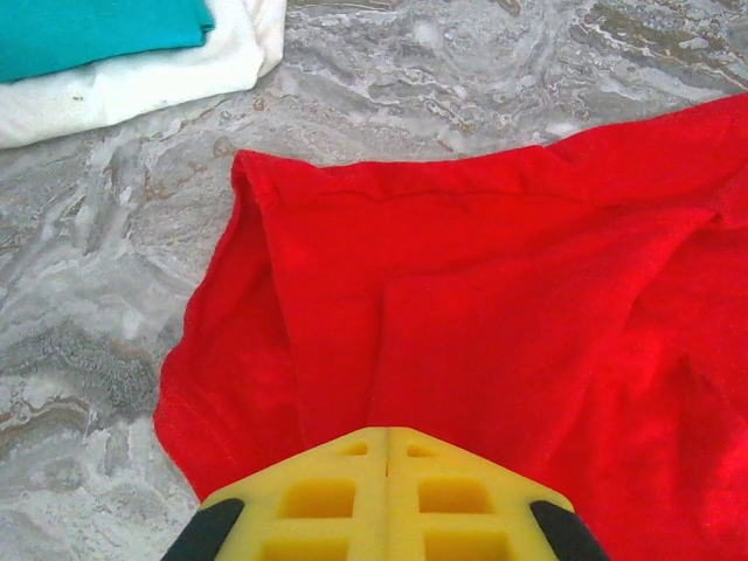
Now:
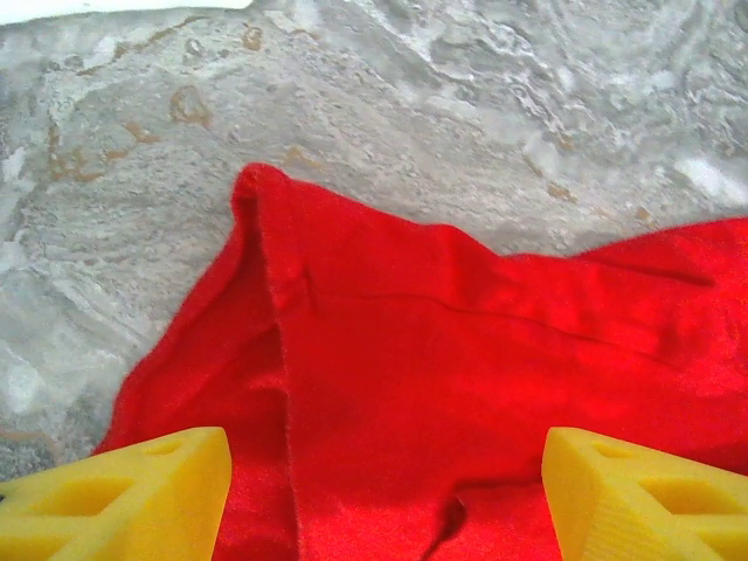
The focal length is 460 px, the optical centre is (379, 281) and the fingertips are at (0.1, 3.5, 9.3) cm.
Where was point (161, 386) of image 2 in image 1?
[213, 303]
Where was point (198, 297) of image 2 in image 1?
[224, 238]
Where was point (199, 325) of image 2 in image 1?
[227, 255]
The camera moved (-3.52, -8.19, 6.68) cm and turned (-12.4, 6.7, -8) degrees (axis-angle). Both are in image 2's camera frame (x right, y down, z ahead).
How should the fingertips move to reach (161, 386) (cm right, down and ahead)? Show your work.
Same point in image 1: (213, 303)
Lens distortion: small
Corrected for the turn = (213, 303) rotated by (12.4, -6.7, 8) degrees = (151, 172)
Disparity in y = 172 − 386 = -214 px
Pixels from centre = 172 − 281 = -109 px
Depth = (focal length × move down − pixels from centre × move ahead) ÷ disparity = (460 × (-8.19) − (-109) × 6.68) ÷ (-214) = (-3767.4 − (-728.12)) ÷ (-214) = -3039.28 ÷ (-214) = 14.2 cm
Right of the camera = (x − centre x) × depth ÷ focal length = (161 − 379) × 14.2 ÷ 460 = -6.7 cm
Down from the camera = (y − centre y) × depth ÷ focal length = (386 − 281) × 14.2 ÷ 460 = 3.2 cm
From the fingertips = (right, down, depth) − fingertips = (-6.7, 3.2, 14.2) − (0.1, 3.5, 9.3) = (-6.8, -0.3, 4.9) cm
Would the fingertips close on that exact spot? no
